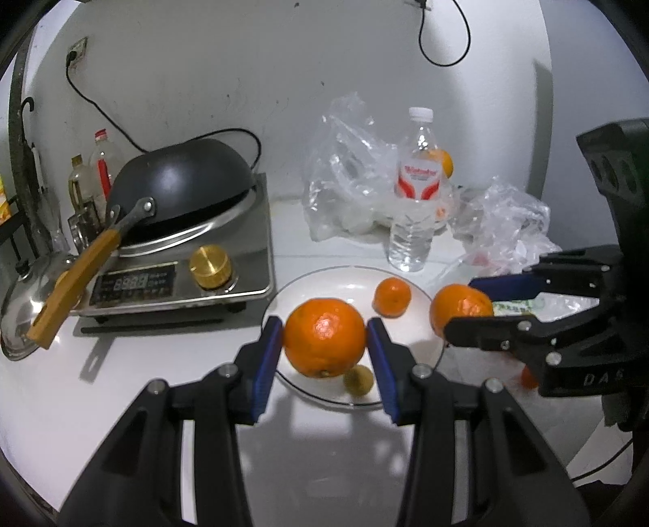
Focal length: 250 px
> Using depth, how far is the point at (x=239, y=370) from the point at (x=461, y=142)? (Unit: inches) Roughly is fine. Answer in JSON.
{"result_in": 32}
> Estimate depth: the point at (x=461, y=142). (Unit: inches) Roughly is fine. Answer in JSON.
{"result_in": 24}
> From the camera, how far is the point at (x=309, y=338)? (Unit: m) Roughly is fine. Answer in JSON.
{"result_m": 0.11}
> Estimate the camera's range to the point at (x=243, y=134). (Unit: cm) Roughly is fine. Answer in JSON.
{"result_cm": 52}
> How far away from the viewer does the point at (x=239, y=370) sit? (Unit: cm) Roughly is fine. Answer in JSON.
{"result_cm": 8}
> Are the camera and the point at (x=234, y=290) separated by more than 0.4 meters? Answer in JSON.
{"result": false}
